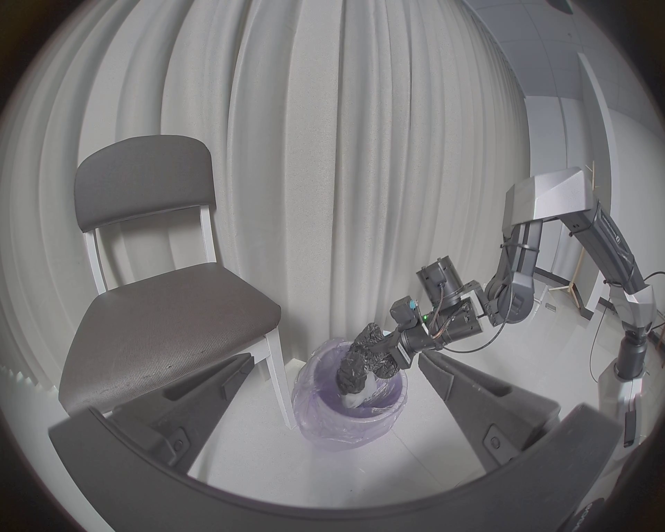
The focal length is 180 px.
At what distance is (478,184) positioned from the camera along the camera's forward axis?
761mm

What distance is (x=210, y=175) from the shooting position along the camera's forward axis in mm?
397

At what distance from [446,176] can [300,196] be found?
2.082 feet

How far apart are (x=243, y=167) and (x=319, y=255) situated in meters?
0.29

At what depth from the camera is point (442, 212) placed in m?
0.69

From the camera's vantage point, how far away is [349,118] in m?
0.40

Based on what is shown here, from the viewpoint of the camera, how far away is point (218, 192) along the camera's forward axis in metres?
0.40

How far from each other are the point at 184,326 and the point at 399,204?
61.4 centimetres

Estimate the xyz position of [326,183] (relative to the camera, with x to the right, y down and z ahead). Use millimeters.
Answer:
(-12, -208, 418)

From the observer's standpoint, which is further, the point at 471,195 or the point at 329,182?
the point at 471,195

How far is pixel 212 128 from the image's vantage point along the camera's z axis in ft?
1.12

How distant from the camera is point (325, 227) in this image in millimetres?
456

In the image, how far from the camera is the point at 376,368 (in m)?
0.30

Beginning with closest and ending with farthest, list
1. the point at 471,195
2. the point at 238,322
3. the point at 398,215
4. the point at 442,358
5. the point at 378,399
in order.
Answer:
the point at 442,358
the point at 238,322
the point at 378,399
the point at 398,215
the point at 471,195

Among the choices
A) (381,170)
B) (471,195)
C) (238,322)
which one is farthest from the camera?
(471,195)

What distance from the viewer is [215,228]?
47.6cm

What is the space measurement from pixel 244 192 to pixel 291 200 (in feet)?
0.43

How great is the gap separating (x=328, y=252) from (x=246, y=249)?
20.8cm

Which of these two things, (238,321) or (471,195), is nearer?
(238,321)

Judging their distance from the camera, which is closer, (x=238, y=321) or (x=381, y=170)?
(x=238, y=321)

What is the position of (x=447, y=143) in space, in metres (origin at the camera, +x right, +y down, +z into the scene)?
(0.490, -0.524, 0.577)

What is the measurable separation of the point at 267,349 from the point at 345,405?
0.663 feet

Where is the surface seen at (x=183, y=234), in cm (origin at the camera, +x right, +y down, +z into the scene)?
(-45.1, -10.1, 44.8)
